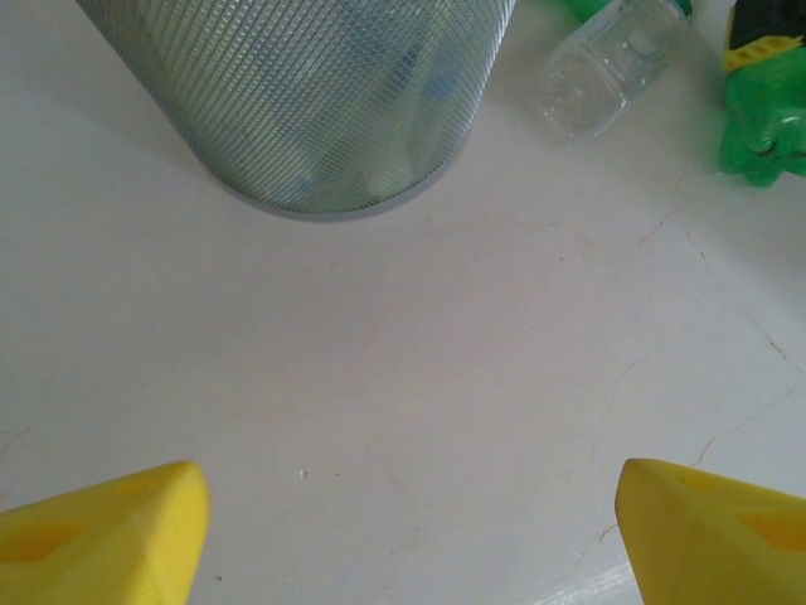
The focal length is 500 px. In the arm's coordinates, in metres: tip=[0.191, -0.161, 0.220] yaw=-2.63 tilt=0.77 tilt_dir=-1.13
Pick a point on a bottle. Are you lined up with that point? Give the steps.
Bottle: pixel (602, 66)
Where the gripper would land if it went straight down: (389, 474)
Gap right in the image ≈ 0.128 m
Gap up in the image ≈ 0.237 m
Image right, in the arm's axes = (cos(yaw), sin(yaw)) = (cos(-2.63), sin(-2.63)) = (-0.872, -0.490)
Image up, in the arm's axes = (-sin(yaw), cos(yaw)) = (0.490, -0.872)
Move = gap right * image right + gap up * image up = 0.128 * (-0.872, -0.490) + 0.237 * (0.490, -0.872) = (0.005, -0.269) m
Goal = tip + move = (0.191, -0.161) + (0.005, -0.269) = (0.196, -0.430) m
Distance to move = sqrt(0.005^2 + (-0.269)^2) = 0.269 m
Lined up (within 0.02 m)? 0.269 >= 0.02, so no
